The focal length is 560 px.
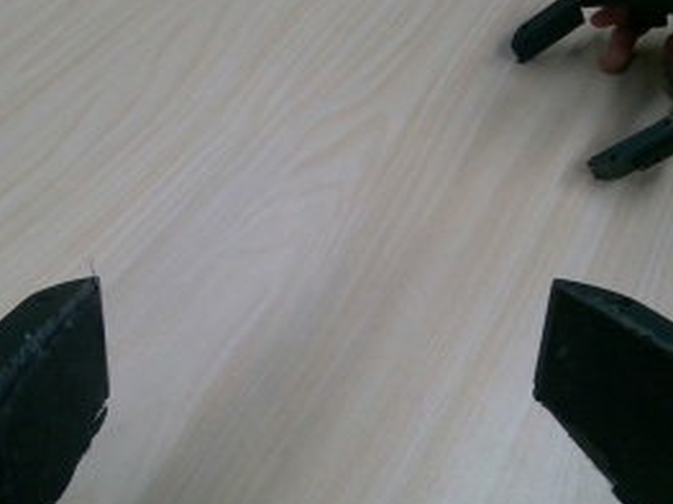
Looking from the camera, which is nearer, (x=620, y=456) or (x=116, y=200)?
(x=620, y=456)

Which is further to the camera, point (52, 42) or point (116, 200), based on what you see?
point (52, 42)

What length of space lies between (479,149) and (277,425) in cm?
18.9

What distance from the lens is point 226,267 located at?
25.9cm

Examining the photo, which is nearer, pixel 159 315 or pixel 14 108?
pixel 159 315

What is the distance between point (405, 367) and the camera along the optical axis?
249mm

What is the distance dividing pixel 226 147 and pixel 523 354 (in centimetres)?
18.0

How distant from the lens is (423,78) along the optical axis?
1.128 feet

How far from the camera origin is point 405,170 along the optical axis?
0.305 metres

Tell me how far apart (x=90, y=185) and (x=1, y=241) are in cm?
5.0

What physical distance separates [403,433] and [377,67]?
21.6 centimetres

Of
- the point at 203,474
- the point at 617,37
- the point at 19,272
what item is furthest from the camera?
the point at 617,37

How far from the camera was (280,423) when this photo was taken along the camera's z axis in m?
0.227

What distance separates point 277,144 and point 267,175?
0.022 meters

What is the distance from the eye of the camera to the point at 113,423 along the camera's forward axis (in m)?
0.216

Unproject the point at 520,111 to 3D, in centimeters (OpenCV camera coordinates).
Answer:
(10.6, -8.2, 34.1)

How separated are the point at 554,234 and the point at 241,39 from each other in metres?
0.211

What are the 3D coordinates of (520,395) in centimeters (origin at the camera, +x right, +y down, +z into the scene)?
(8.0, 6.3, 25.1)

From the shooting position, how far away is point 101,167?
10.86 inches

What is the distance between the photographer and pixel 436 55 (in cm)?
35.6

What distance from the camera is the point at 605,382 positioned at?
3.33 inches

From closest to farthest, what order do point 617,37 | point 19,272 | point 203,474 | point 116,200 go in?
1. point 203,474
2. point 19,272
3. point 116,200
4. point 617,37

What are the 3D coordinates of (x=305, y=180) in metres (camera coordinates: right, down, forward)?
(-0.017, -0.037, 0.292)
